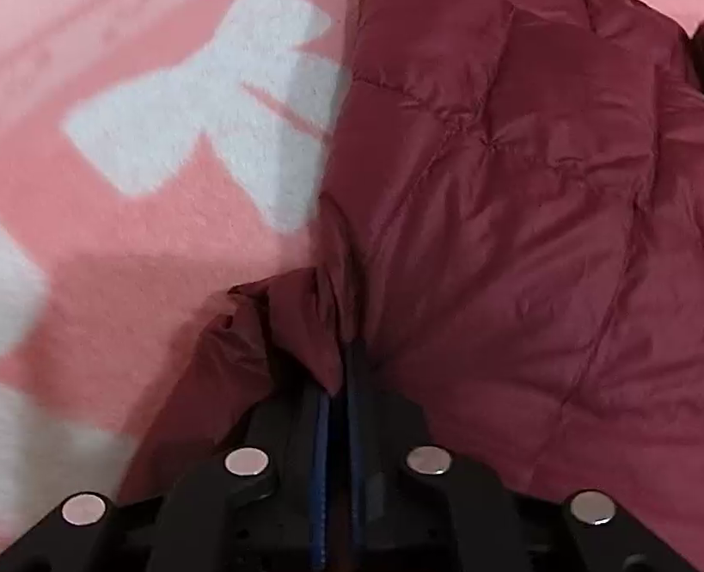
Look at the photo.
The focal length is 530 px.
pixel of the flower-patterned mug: Not in this picture.
depth diff the point at (58, 164) - the point at (343, 293): 1.2 inches.
the dark red quilted puffer jacket at (596, 223) depth value: 5.3 inches.
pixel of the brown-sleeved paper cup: Can't see any brown-sleeved paper cup.
